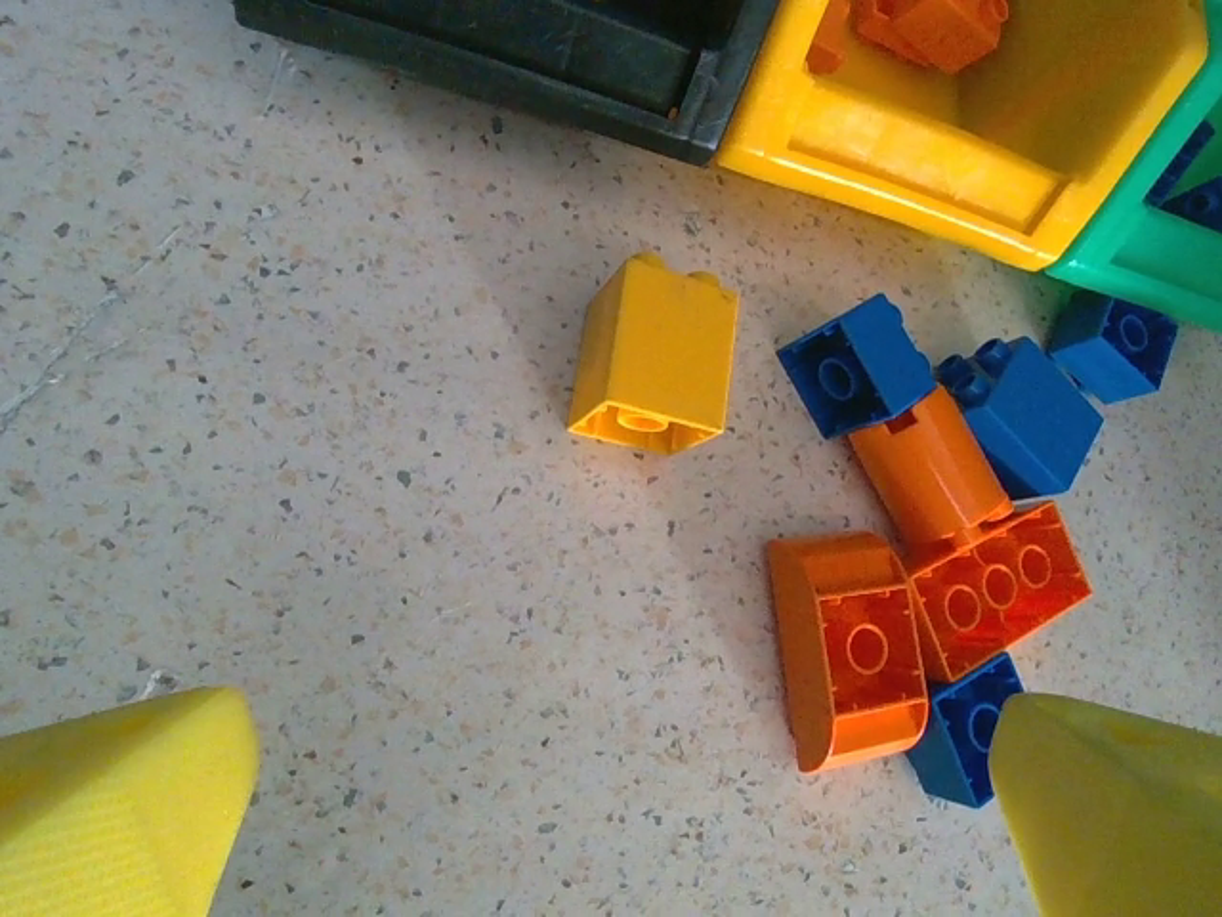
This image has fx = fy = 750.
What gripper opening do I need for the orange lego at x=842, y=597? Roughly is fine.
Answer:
The true width of the orange lego at x=842, y=597 is 4 cm.
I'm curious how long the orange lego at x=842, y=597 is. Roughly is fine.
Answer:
Based on the photo, the length of the orange lego at x=842, y=597 is estimated at 6 cm.
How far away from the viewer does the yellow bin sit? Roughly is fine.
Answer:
The camera's distance to the yellow bin comes out to 21 cm.
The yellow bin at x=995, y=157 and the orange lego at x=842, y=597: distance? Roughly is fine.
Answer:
The distance from the yellow bin at x=995, y=157 to the orange lego at x=842, y=597 is 13 cm.
